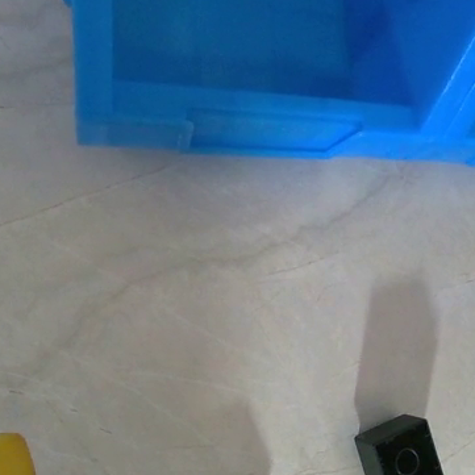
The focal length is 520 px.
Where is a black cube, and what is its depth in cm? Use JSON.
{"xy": [396, 451], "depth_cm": 24.0}
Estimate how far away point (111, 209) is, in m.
0.231
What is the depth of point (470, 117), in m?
0.224
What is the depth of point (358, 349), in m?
0.265
